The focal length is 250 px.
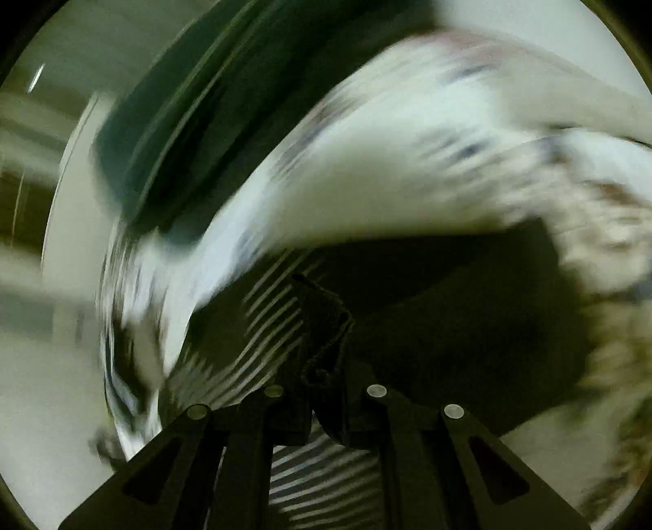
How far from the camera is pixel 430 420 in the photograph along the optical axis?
0.199 feet

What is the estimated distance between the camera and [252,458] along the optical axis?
0.046 meters

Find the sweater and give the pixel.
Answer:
[321,321]

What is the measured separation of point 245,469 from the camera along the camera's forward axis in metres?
0.042

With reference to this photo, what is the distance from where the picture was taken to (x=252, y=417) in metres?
0.061

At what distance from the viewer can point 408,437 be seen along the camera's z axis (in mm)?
51

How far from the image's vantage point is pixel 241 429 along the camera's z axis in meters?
0.056

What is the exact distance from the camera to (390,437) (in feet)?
0.173

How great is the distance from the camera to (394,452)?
0.047m
